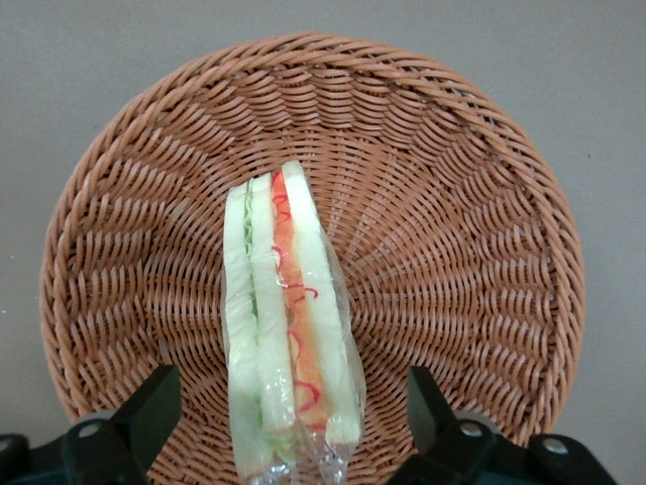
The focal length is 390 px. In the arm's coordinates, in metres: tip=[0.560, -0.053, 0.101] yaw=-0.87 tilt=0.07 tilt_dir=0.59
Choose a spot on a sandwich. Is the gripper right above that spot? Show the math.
Sandwich: at (288, 332)
Spot straight below the gripper: (296, 373)
Gap right in the picture ≈ -0.004 m
Gap up in the picture ≈ 0.017 m
Picture right, in the arm's axes = (cos(yaw), sin(yaw)) = (cos(-0.87), sin(-0.87)) = (0.645, -0.764)
Picture up, in the arm's axes = (-sin(yaw), cos(yaw)) = (0.764, 0.645)
Move = gap right × picture right + gap up × picture up = -0.004 × (0.645, -0.764) + 0.017 × (0.764, 0.645) = (0.010, 0.014) m
Goal = tip + move = (0.560, -0.053) + (0.010, 0.014) = (0.570, -0.039) m
Distance to move = √(0.010² + 0.014²) = 0.017 m
Lined up (within 0.02 m)? 0.017 < 0.02, so yes
